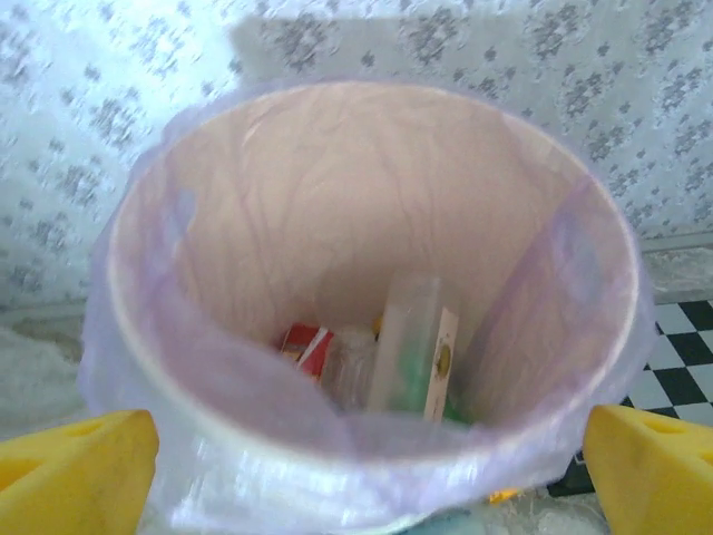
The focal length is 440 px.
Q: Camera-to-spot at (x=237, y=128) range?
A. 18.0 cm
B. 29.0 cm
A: B. 29.0 cm
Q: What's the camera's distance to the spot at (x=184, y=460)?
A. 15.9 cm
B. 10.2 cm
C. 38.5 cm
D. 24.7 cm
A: A. 15.9 cm
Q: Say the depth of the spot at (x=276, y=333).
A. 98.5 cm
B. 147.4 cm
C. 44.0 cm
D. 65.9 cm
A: C. 44.0 cm
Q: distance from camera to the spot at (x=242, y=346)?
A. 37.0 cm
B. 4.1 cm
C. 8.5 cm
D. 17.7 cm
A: D. 17.7 cm
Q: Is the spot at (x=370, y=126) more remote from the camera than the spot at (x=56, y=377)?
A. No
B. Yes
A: A. No
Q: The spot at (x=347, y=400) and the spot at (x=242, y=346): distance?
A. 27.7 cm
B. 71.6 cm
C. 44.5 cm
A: A. 27.7 cm
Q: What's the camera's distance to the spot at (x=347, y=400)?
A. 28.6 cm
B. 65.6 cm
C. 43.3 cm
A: C. 43.3 cm
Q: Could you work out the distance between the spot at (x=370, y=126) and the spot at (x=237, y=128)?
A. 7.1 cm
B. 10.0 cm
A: B. 10.0 cm
